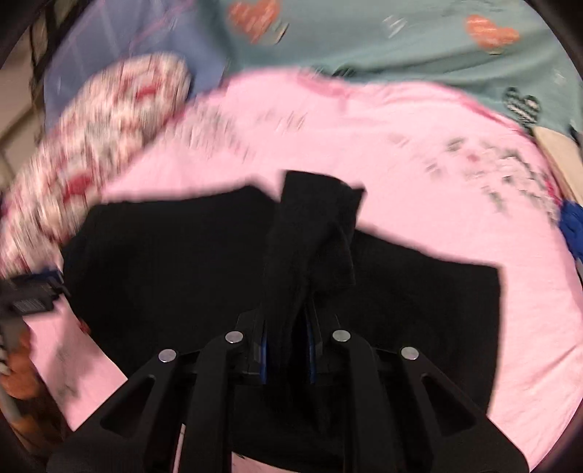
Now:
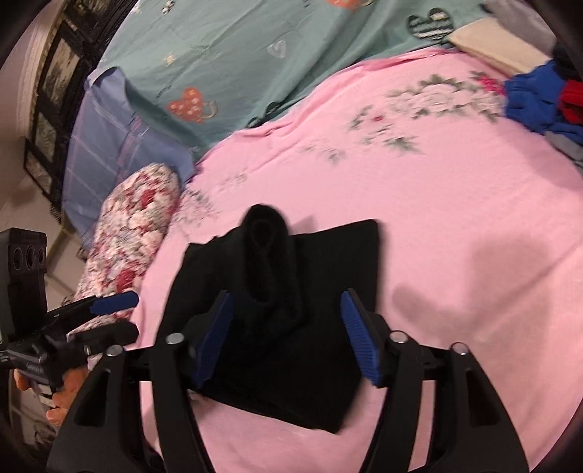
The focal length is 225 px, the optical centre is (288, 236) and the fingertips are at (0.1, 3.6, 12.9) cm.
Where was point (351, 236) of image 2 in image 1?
[478, 280]
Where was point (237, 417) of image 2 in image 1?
out of view
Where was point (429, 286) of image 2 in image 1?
[514, 350]
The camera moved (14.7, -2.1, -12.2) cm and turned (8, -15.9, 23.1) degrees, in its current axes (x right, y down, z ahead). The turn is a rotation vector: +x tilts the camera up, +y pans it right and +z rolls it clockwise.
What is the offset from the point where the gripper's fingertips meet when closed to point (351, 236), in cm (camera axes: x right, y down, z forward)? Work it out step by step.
Match in image 1: (478, 280)
Lens distortion: too large to triangulate
Estimated depth: about 20.4 cm
Right of the camera = (x - centre x) * depth / focal length = (351 - 288) * 20.4 / 225 = 5.7 cm
Down from the camera = (y - centre y) * depth / focal length = (236 - 236) * 20.4 / 225 = 0.0 cm
Offset = (right, down, depth) - fingertips = (5.7, 0.0, 20.4) - (0.1, 3.6, 12.9) = (5.6, -3.6, 7.5) cm
Would the fingertips close on that exact spot? no
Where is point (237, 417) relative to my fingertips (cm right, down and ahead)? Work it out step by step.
Match in image 1: out of view, so can't triangulate
Estimated depth: about 16.4 cm
Right of the camera: about -5.0 cm
Down from the camera: about 17.7 cm
Offset = (right, down, depth) - fingertips = (-5.0, 17.7, 16.4) - (0.1, 3.6, 12.9) = (-5.1, 14.1, 3.5) cm
Would the fingertips close on that exact spot? no
